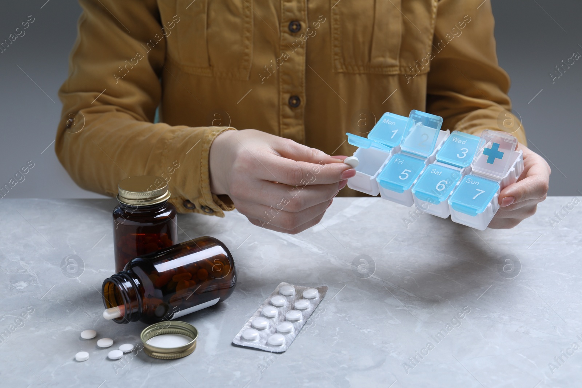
distance from the weekly pill organizer at x=436, y=167 to the amber glass pill bottle at x=170, y=282 is roughly 23.4 cm
The point at x=135, y=4 and the amber glass pill bottle at x=170, y=282 differ in depth, and the closer of them is the amber glass pill bottle at x=170, y=282.
Comparing the weekly pill organizer at x=436, y=167 with the point at x=371, y=34, the object at greater depth is the point at x=371, y=34.
The distance between the lens and the blister pack of pills at x=280, y=318 is 64.4 cm.
From the lens, the point at x=446, y=299 is about 67.2 cm away.
The gold metal bottle cap at x=169, y=330 sits 61.9 cm from the camera.
The distance between the lens and the point at x=574, y=328 is 63.5 cm.
